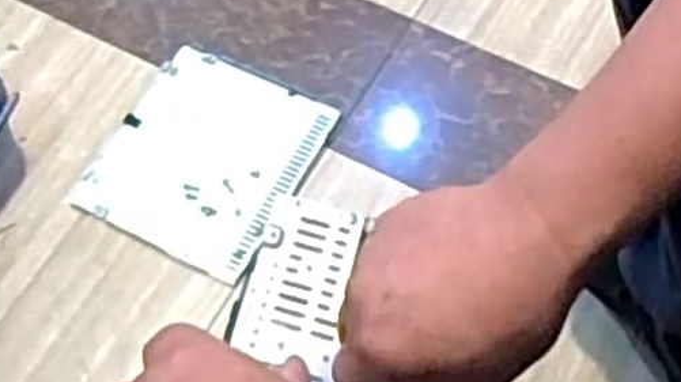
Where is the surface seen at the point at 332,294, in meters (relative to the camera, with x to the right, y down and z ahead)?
(-0.005, 0.057, 0.554)

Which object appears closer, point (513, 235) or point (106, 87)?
point (513, 235)

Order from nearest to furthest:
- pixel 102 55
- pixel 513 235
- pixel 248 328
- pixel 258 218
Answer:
pixel 513 235 < pixel 248 328 < pixel 258 218 < pixel 102 55

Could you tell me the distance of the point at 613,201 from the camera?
14.70 inches

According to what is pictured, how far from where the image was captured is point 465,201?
410 millimetres

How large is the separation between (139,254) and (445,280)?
1.419 ft

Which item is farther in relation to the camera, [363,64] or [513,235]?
[363,64]

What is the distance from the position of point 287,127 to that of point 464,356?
0.469 metres

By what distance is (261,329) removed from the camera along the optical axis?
0.537m

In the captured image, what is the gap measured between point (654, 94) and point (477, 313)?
10.4cm

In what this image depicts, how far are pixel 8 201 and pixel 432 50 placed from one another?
0.381 metres

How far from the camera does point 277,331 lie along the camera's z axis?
53.9cm

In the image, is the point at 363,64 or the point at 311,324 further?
the point at 363,64

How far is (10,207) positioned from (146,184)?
0.114 metres

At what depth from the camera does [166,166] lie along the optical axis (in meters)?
0.812

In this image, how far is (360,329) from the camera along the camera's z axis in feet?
1.303

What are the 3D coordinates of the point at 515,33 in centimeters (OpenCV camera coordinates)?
(15.3, -13.8, 88.5)

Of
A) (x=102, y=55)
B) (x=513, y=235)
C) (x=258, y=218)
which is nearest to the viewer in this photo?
(x=513, y=235)

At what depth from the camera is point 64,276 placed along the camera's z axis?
77.0cm

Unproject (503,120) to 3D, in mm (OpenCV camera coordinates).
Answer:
(135, -59, 839)

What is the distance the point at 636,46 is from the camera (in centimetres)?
37.8

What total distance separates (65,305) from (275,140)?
0.215 metres

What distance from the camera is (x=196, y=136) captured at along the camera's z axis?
0.828 meters
